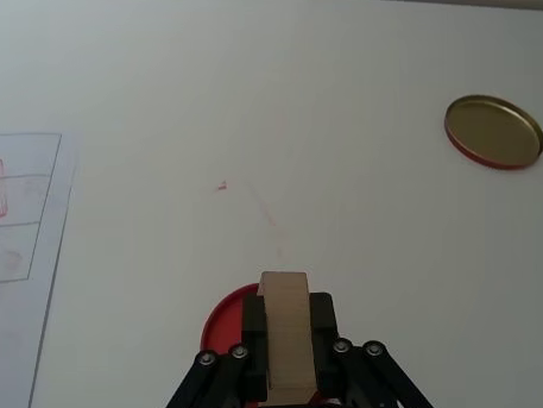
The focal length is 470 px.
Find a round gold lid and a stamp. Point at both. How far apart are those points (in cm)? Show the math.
Round gold lid: at (493, 131), depth ≈ 32.9 cm
Stamp: at (286, 345), depth ≈ 16.0 cm
Gap across the image ≈ 17.8 cm
Depth gap = 32.9 - 16.0 = 16.9 cm
Distance = √(gap across the image² + depth gap²) = √(17.8² + 16.9²) = 24.5 cm
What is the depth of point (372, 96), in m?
0.343
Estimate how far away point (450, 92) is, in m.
0.354
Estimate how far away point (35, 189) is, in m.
0.276
